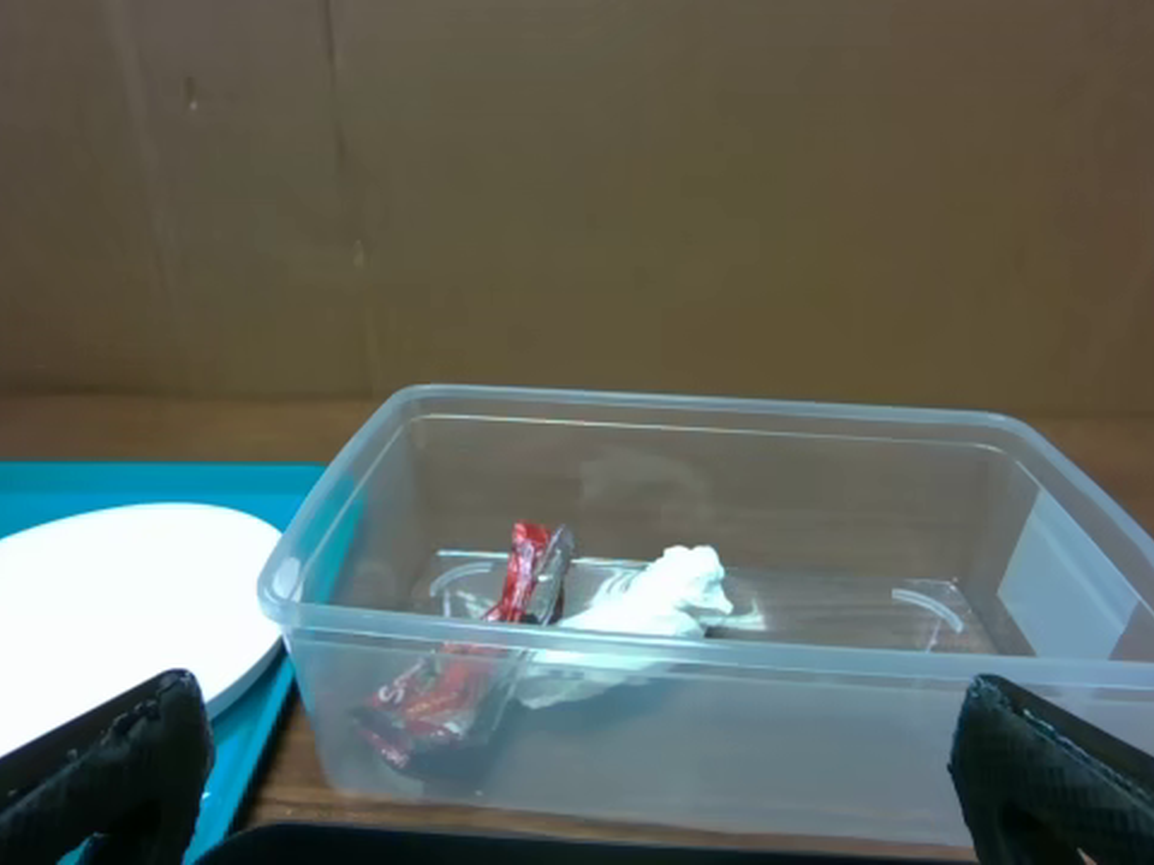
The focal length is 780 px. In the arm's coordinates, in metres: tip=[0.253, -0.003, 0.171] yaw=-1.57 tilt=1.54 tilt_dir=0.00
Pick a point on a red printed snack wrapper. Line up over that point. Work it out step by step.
Red printed snack wrapper: pixel (431, 712)
Going straight down, the gripper lands: below the image
Offset right in the image ≈ -0.049 m
Offset up in the image ≈ 0.130 m
Image right, in the arm's axes = (cos(yaw), sin(yaw)) = (cos(-1.57), sin(-1.57)) = (0.001, -1.000)
Image up, in the arm's axes = (-sin(yaw), cos(yaw)) = (1.000, 0.001)
Move = offset right × image right + offset up × image up = -0.049 × (0.001, -1.000) + 0.130 × (1.000, 0.001) = (0.130, 0.049) m
New position = tip + move = (0.253, -0.003) + (0.130, 0.049) = (0.383, 0.046) m
Length of the move = √(0.130² + 0.049²) = 0.139 m
Lined up before the move (within 0.02 m)? 0.139 ≥ 0.02, so no
